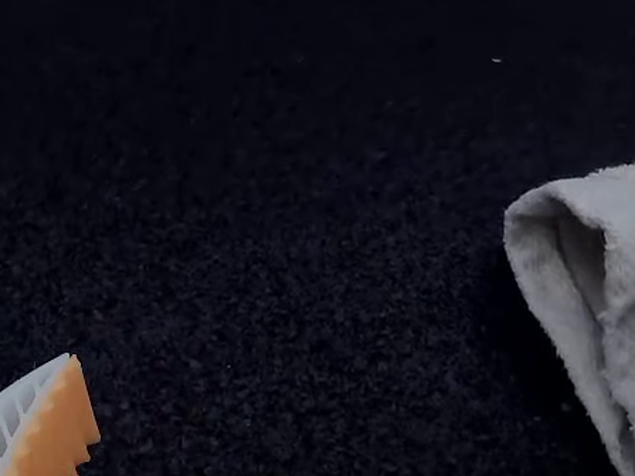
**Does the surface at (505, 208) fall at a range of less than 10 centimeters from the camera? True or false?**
false

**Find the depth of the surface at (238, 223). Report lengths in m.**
0.172 meters

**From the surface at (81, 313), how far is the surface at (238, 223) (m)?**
0.041 meters

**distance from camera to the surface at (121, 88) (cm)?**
19.3 centimeters

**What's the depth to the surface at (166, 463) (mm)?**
137 millimeters

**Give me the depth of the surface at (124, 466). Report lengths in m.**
0.135 meters

